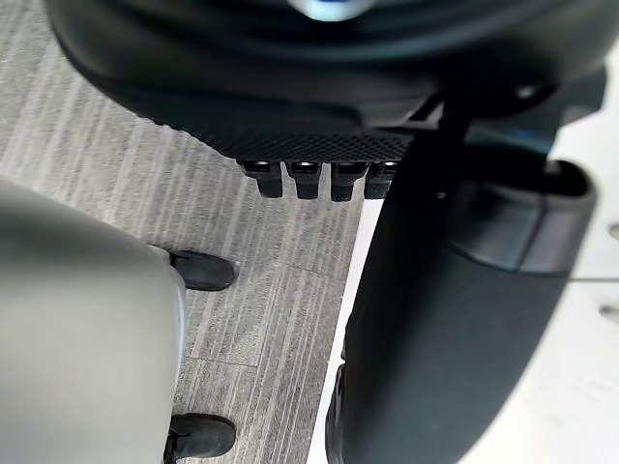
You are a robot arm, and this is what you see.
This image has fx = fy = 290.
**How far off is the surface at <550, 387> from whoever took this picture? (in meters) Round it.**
0.24 m.

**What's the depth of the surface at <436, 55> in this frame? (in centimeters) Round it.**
4 cm.

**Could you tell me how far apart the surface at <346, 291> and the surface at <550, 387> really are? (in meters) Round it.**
0.41 m.

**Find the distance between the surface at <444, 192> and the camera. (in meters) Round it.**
0.04 m.

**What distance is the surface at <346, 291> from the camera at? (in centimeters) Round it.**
63 cm.

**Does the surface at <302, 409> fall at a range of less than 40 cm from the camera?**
No.

